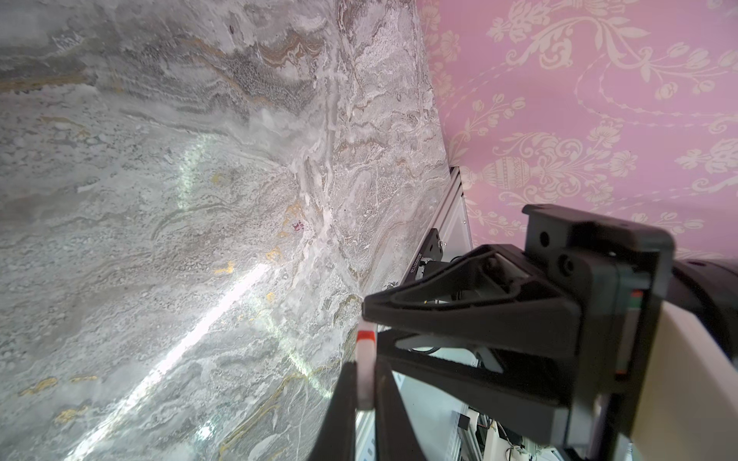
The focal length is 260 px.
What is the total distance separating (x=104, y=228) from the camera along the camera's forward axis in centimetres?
14.3

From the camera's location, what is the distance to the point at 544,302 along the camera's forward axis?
95mm

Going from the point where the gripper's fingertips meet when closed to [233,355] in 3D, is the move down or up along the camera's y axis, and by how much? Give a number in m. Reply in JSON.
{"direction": "down", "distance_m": 0.044}

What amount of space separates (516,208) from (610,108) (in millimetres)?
250

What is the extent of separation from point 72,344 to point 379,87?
1.224ft

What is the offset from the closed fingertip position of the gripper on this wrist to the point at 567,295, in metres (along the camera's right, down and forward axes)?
(0.075, -0.026, 0.001)

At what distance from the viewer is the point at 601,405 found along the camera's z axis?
10.3cm

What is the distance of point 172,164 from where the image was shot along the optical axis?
168mm

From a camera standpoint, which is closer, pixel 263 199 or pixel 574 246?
pixel 574 246

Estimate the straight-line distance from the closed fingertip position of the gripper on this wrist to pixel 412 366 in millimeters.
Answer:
28

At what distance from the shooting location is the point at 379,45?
0.361 meters

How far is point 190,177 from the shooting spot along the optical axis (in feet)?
0.579

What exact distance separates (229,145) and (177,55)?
5.8 cm

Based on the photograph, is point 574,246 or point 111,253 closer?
point 574,246

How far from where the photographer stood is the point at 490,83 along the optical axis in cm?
52.1

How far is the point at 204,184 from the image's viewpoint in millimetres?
184

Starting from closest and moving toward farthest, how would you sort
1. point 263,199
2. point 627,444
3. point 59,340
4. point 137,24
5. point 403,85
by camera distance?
1. point 627,444
2. point 59,340
3. point 137,24
4. point 263,199
5. point 403,85

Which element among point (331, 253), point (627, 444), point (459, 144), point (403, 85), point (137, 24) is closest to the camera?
point (627, 444)

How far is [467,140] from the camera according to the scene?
608 mm

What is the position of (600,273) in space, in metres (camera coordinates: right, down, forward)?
(0.080, 0.015, 0.088)

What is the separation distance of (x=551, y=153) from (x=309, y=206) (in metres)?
0.541

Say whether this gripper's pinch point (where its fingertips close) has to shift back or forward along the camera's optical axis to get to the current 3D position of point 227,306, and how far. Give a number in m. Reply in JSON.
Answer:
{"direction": "forward", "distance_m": 0.103}

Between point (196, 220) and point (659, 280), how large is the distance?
0.237 metres

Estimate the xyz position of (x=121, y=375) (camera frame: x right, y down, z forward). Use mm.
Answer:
(-141, 81, 149)

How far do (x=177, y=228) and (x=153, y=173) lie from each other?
0.113 ft

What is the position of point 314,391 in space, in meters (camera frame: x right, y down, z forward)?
(-0.054, 0.161, 0.271)
